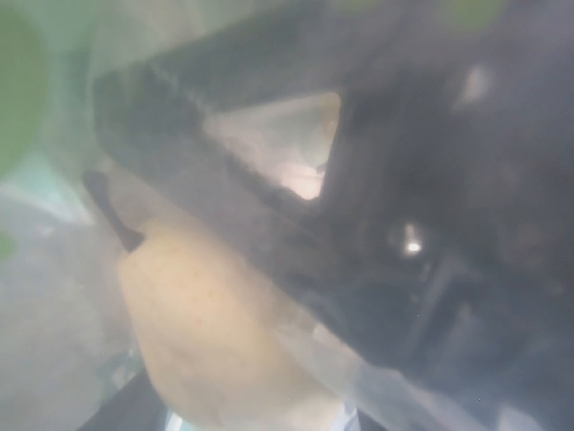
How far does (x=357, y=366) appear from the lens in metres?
0.057

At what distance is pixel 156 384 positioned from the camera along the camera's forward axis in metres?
0.065

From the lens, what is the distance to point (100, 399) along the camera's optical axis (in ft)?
0.258

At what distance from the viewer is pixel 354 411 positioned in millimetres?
74

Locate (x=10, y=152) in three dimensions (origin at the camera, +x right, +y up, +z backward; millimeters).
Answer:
(-74, 16, -58)

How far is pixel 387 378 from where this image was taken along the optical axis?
51 millimetres

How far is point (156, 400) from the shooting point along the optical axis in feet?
0.229

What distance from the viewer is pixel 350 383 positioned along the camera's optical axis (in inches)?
2.78

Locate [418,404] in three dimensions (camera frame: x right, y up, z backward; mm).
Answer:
(28, -38, -54)

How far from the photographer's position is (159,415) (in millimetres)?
70

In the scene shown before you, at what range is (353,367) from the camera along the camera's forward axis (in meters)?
0.058
